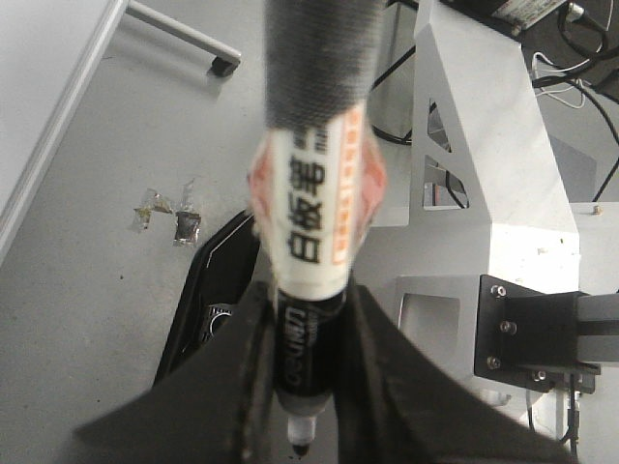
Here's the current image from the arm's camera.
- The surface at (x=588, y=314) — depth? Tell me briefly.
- 0.286 meters.
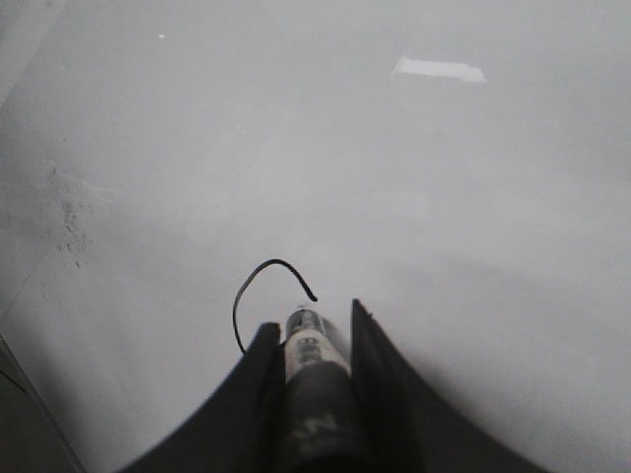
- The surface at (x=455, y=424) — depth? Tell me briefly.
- 0.070 meters.
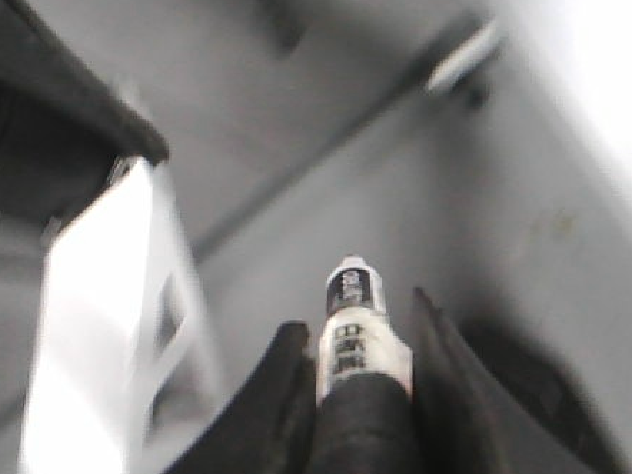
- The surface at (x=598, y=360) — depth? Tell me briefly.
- 1.010 meters.
